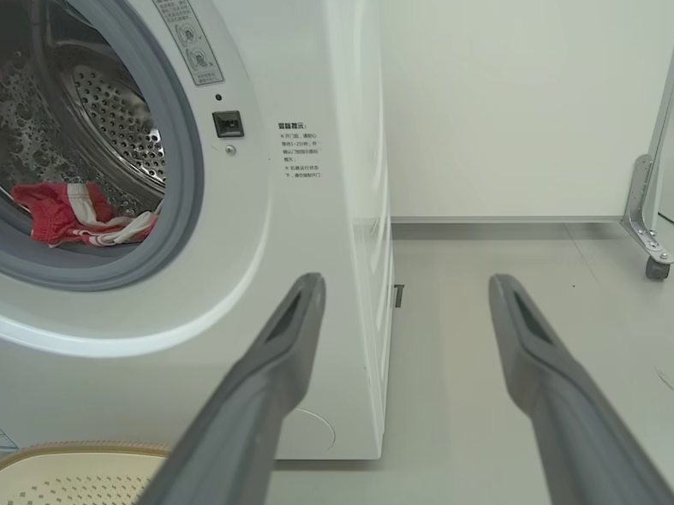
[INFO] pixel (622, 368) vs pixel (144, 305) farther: Pixel (622, 368)
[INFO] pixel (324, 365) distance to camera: 44.0 centimeters
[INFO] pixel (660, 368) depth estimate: 62.1 centimeters
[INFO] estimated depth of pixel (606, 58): 73.1 centimeters
